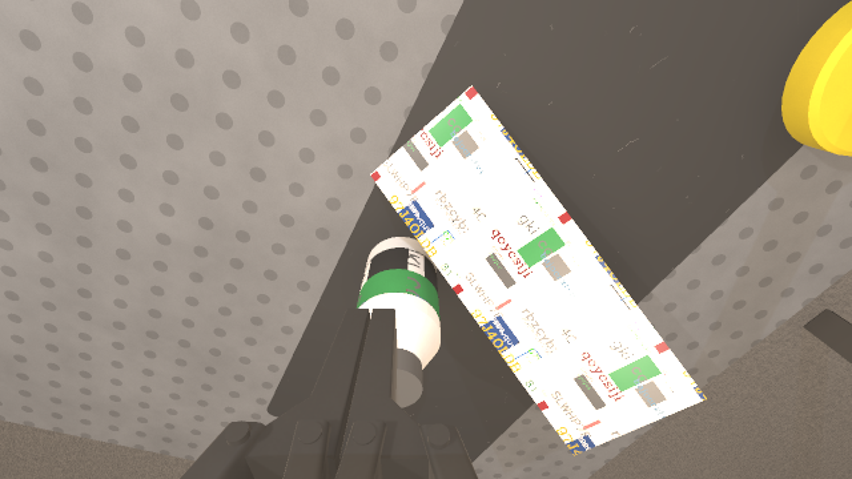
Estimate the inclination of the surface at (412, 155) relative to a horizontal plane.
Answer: About 26°.
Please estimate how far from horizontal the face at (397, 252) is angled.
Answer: About 90°.
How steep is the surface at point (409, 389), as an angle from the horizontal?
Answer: About 0°.
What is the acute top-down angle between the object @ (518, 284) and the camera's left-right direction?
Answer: About 50°.
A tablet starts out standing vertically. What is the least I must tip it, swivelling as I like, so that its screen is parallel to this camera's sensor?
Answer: About 60°.
